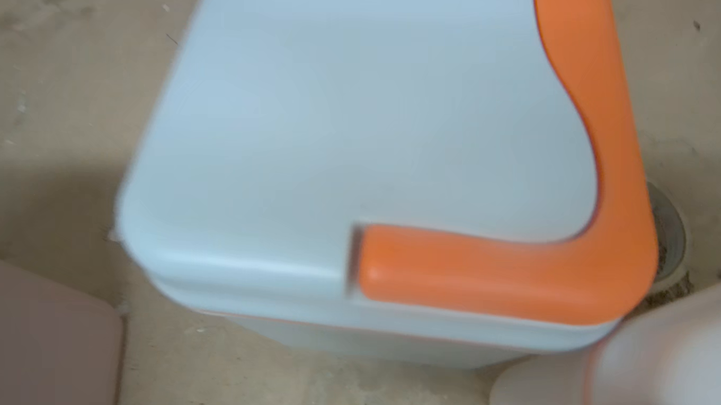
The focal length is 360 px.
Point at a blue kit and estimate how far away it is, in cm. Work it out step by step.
Position in the image: (364, 119)
Endpoints: (139, 147), (639, 147)
Size in the image = 639 - 139 = 500 px
Physical size ~ 14.5 cm
Distance from the camera = focal length * physical size / size in the image = 360 * 14.5 / 500 = 10.4 cm
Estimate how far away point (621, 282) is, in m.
0.087
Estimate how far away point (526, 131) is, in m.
0.102
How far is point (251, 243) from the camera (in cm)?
9.3
